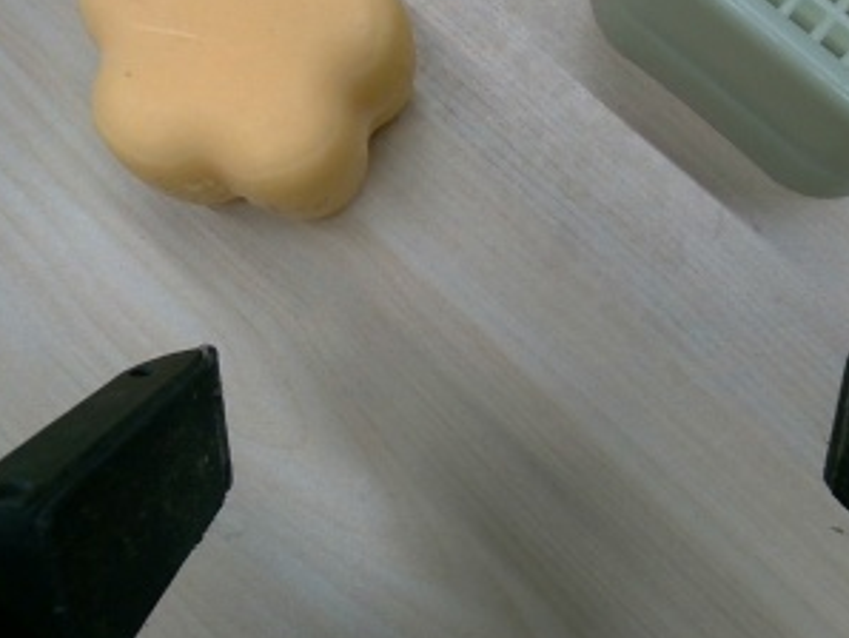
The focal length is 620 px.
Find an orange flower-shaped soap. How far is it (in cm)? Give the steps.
Position in the image: (252, 81)
Edge pixels: (95, 102), (403, 102)
Size in pixels = 403 - 95 = 308 px
Actual size ~ 5.8 cm
Distance from the camera = focal length * actual size / size in pixels = 620 * 5.8 / 308 = 11.7 cm
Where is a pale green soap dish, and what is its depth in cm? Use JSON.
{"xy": [839, 78], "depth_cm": 11.6}
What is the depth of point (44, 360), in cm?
14.5
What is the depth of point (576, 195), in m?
0.146
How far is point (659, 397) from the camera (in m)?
0.143
